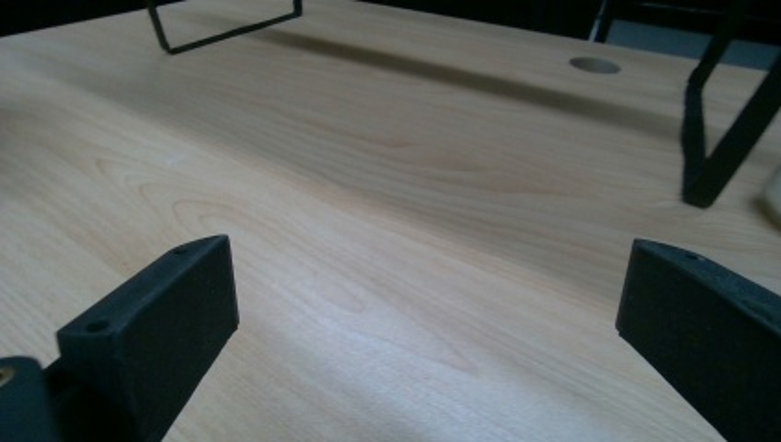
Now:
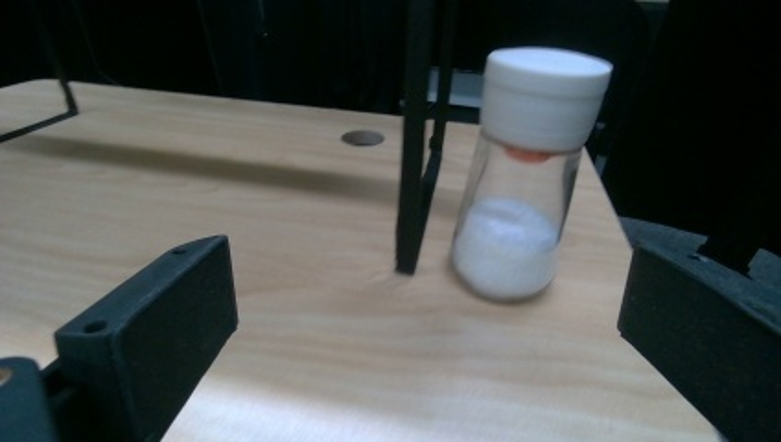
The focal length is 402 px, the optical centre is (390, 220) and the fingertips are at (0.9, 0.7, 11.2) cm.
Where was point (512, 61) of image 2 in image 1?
out of view
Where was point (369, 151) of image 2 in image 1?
[608, 79]
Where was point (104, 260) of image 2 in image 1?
[362, 137]
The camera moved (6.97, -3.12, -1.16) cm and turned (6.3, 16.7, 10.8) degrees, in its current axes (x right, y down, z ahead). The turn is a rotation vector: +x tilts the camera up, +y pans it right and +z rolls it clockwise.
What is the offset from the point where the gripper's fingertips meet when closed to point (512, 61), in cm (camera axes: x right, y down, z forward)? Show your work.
Match in image 1: out of view, so can't triangulate
Depth by eye ≈ 17.3 cm
Right of the camera = (x − centre x) × depth / focal length = (512 − 390) × 17.3 / 402 = 5.3 cm
Down from the camera = (y − centre y) × depth / focal length = (61 − 220) × 17.3 / 402 = -6.8 cm
From the fingertips = (right, down, depth) − fingertips = (5.3, -6.8, 17.3) − (0.9, 0.7, 11.2) = (4.4, -7.5, 6.1) cm
Between the fingers? no
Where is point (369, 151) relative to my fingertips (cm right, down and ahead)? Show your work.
Match in image 1: (608, 79)
Lens distortion: small
With the camera's turn undone = (608, 79) rotated by (-6.3, -16.7, -10.8) degrees = (448, 115)
Disparity in x = 448 − 369 = 79 px
Pixels from centre = 448 − 390 = 58 px
Depth = (focal length × move right − pixels from centre × move ahead) / disparity = (402 × 6.97 − 58 × (-1.16)) / 79 = (2801.94 − (-67.28)) / 79 = 2869.22 / 79 = 36.3 cm
Right of the camera = (x − centre x) × depth / focal length = (369 − 390) × 36.3 / 402 = -1.9 cm
Down from the camera = (y − centre y) × depth / focal length = (151 − 220) × 36.3 / 402 = -6.2 cm
From the fingertips = (right, down, depth) − fingertips = (-1.9, -6.2, 36.3) − (0.9, 0.7, 11.2) = (-2.8, -6.9, 25.1) cm
Between the fingers? no
